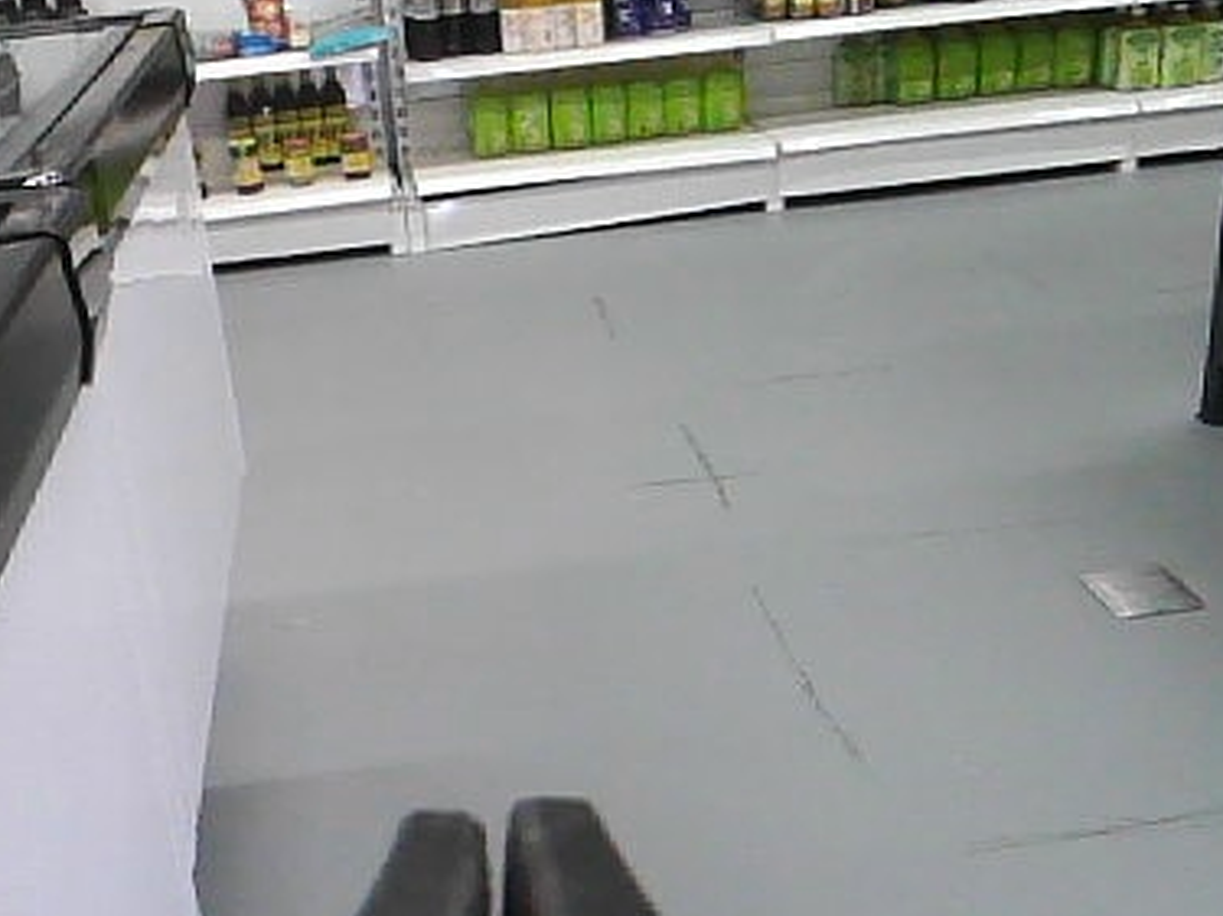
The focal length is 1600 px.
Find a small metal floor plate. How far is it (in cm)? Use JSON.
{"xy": [1136, 594], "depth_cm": 206.9}
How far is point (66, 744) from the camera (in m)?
0.778
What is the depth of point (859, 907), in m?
1.555
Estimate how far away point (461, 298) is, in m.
3.532
